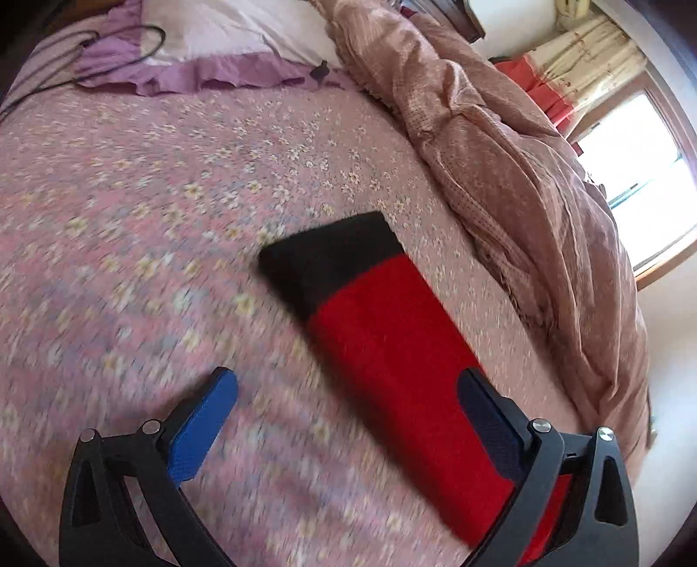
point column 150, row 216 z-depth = 0.10 m
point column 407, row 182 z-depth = 0.25 m
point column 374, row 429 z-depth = 0.12 m
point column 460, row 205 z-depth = 0.28 m
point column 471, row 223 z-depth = 0.28 m
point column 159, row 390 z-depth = 0.08 m
